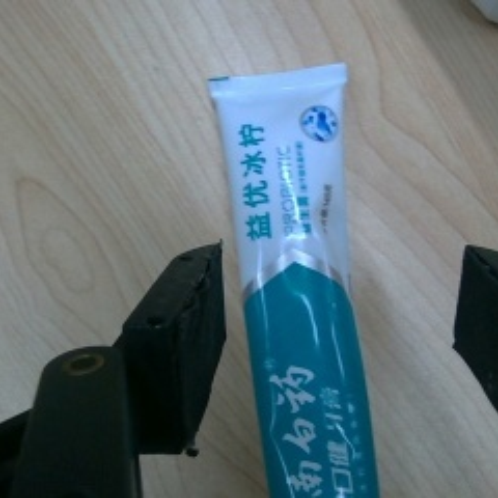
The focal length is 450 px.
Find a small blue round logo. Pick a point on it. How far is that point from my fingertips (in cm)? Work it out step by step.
Where the fingertips would meet: pixel (337, 275), depth ≈ 11.2 cm
Small blue round logo: pixel (320, 121), depth ≈ 14.3 cm
Forward = object depth - fingertip depth = 14.3 - 11.2 = 3.1 cm
Right of the fingertips ≈ -0.3 cm
Down from the fingertips ≈ -4.7 cm
Total distance = √(forward² + right² + down²) = √(3.1² + (-0.3)² + (-4.7)²) = 5.6 cm
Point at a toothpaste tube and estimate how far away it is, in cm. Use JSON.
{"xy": [279, 108], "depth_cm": 14.4}
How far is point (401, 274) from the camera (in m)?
0.156
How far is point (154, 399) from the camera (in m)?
0.070
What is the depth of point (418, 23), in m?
0.164
